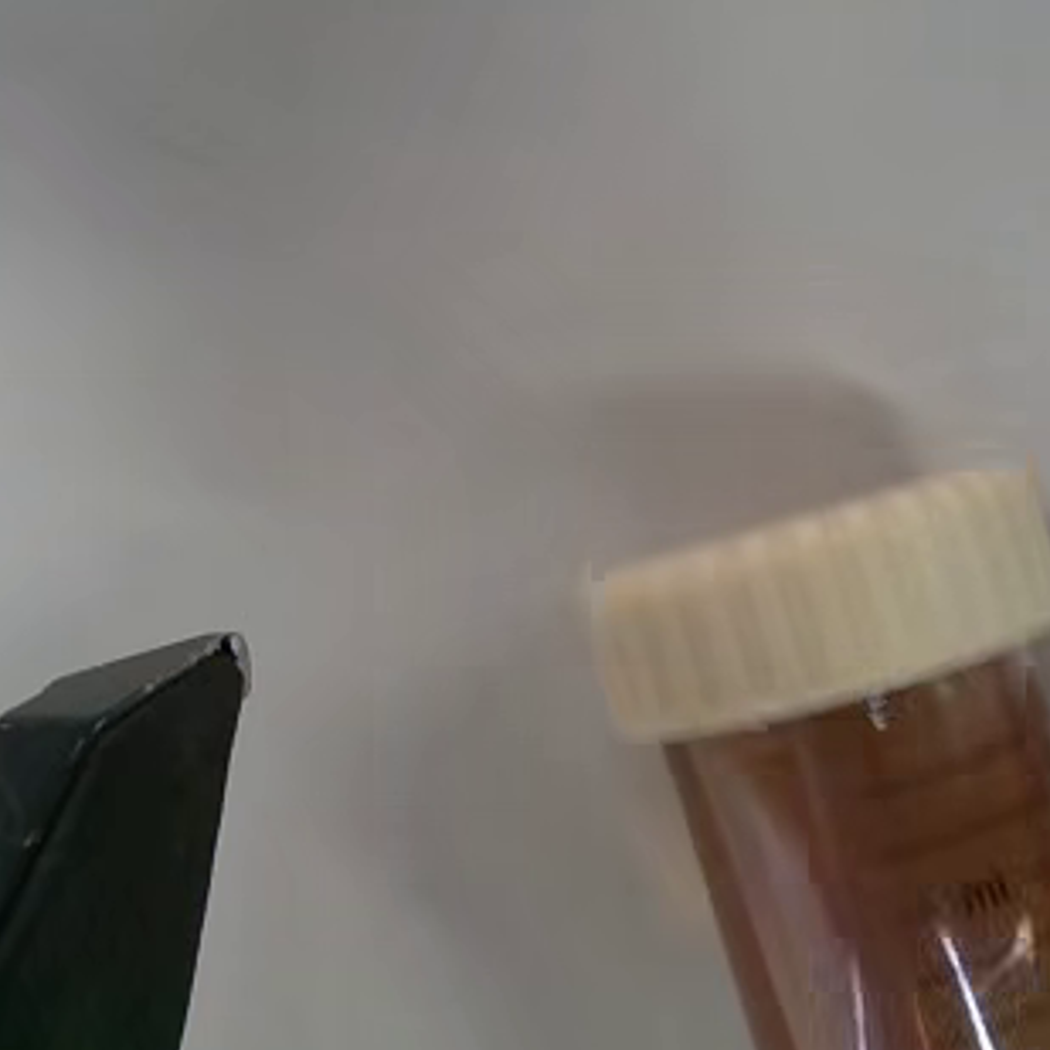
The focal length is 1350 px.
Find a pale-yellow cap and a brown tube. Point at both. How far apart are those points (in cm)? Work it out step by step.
Pale-yellow cap: at (820, 609), depth ≈ 9.9 cm
Brown tube: at (912, 925), depth ≈ 10.3 cm
Gap across the image ≈ 2.5 cm
Depth gap = 10.3 - 9.9 = 0.4 cm
Distance = √(gap across the image² + depth gap²) = √(2.5² + 0.4²) = 2.5 cm
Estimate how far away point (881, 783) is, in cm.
10.2
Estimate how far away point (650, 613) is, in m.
0.10
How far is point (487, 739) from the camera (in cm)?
12.0
